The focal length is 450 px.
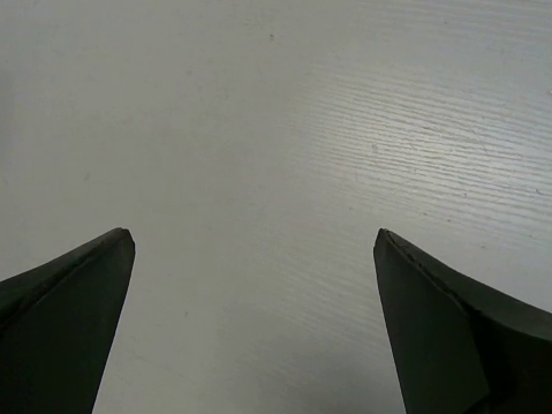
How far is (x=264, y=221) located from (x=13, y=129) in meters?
0.27

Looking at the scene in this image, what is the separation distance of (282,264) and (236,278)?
35 mm

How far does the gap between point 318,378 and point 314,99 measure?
0.18 meters

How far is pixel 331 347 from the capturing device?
0.917ft

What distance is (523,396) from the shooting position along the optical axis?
65mm

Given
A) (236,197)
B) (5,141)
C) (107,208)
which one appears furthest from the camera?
(5,141)

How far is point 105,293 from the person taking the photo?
0.13 meters

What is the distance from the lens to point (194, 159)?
13.04 inches

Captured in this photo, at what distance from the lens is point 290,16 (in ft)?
1.03

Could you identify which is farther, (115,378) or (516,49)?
(115,378)

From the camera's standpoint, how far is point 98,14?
38.5cm

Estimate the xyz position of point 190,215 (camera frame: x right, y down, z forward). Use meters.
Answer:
(-0.062, 0.006, 0.327)

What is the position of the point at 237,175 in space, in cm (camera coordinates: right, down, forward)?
(-2.7, -2.2, 31.6)

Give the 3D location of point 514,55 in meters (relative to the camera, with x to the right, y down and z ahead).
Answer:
(0.138, -0.087, 0.257)

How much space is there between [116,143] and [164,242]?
94mm

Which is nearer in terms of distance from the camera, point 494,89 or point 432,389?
point 432,389

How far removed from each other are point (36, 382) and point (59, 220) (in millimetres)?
315

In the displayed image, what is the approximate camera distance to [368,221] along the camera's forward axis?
27.9 centimetres

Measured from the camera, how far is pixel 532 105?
0.824 feet

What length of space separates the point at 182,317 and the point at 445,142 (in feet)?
0.69

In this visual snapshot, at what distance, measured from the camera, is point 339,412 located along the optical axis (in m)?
0.27

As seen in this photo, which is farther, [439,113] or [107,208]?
[107,208]

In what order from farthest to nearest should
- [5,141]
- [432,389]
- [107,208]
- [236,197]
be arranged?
[5,141] → [107,208] → [236,197] → [432,389]
